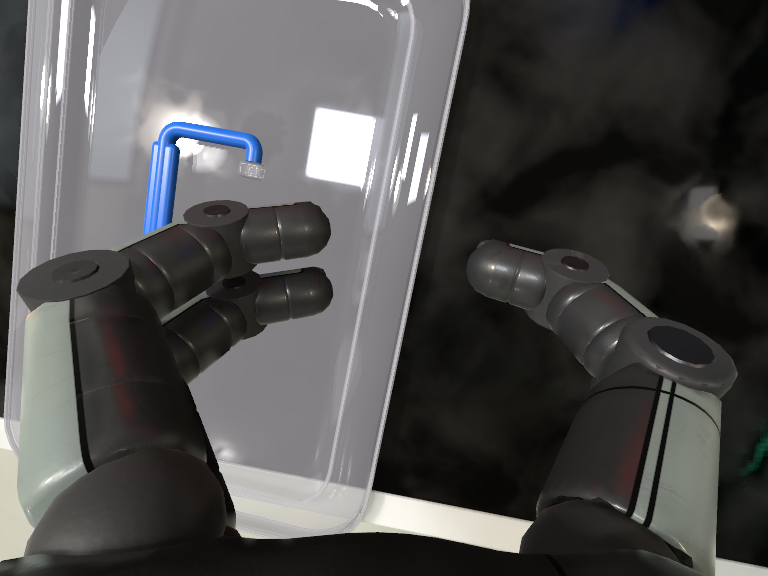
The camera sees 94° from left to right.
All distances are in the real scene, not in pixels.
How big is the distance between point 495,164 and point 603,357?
131mm

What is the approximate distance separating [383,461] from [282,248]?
16.2 cm

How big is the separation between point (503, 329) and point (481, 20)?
0.521 ft

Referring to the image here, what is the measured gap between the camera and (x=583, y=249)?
7.36 inches

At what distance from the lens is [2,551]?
762mm

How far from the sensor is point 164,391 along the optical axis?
0.05 m

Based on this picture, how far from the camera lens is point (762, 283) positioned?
0.18 meters

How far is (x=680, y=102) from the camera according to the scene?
17.5cm

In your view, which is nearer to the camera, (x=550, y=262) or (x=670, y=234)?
(x=550, y=262)

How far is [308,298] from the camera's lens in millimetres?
111

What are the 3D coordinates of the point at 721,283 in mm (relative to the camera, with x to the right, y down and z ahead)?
(173, -2, 183)

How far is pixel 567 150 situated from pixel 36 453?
0.702ft

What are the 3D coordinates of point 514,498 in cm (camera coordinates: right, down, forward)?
(7.5, 12.1, 20.6)

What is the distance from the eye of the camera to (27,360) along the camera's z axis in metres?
0.05

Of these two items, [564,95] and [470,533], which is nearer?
[564,95]

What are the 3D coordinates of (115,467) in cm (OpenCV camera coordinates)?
(-3.0, 2.0, 4.0)

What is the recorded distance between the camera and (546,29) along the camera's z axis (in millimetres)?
177

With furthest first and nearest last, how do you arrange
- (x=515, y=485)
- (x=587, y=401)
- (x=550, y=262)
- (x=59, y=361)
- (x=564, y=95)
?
(x=515, y=485)
(x=564, y=95)
(x=550, y=262)
(x=587, y=401)
(x=59, y=361)

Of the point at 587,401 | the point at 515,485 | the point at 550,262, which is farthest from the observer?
the point at 515,485

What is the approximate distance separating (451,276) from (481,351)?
45 mm

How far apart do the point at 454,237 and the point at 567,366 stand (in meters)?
0.09

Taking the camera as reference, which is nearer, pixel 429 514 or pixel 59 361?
pixel 59 361

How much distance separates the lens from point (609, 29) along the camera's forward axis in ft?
0.57
